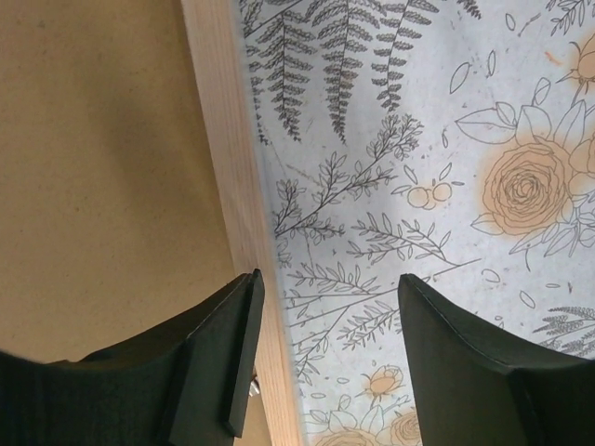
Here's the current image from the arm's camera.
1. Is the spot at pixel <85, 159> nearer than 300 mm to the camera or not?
yes
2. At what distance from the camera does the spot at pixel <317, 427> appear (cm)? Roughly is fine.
21 cm
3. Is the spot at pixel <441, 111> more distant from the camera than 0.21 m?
no
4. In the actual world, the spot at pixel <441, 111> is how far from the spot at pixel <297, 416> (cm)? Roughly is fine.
16 cm
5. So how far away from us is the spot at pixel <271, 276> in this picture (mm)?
177 mm
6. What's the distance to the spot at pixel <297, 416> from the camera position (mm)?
203 mm
